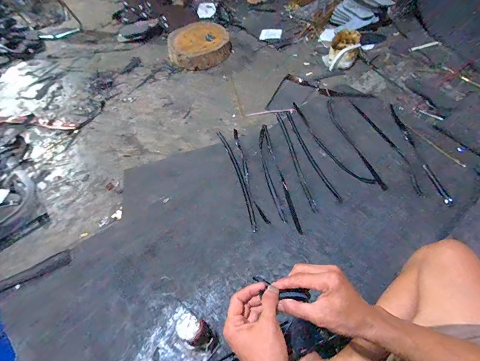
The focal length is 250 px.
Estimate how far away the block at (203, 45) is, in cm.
138.6
